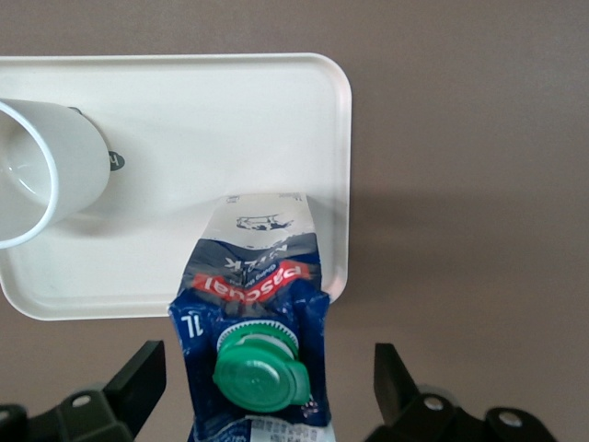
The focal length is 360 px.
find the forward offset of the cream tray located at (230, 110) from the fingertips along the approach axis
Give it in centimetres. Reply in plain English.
About 14.4cm.
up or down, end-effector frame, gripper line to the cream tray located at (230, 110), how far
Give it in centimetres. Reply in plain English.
Target offset 13.5cm up.
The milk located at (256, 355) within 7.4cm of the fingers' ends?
yes
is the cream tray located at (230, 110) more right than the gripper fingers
no
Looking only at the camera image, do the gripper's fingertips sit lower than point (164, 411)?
No.
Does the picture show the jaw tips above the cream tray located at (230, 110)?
No.
